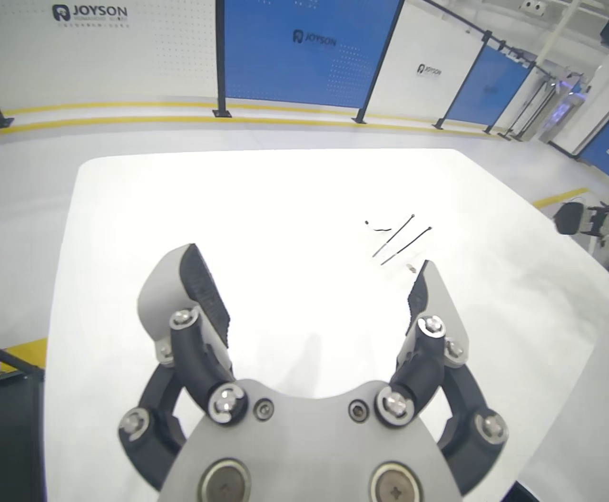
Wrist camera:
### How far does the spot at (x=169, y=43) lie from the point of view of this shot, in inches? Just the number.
52.6

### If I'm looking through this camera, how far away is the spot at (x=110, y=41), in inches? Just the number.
47.4

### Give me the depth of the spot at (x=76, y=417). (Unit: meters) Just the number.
0.148

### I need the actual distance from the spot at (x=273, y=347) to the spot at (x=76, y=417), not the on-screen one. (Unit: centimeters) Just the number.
15.4

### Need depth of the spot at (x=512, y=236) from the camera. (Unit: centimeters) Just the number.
47.3

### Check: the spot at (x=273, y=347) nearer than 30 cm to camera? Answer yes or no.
yes

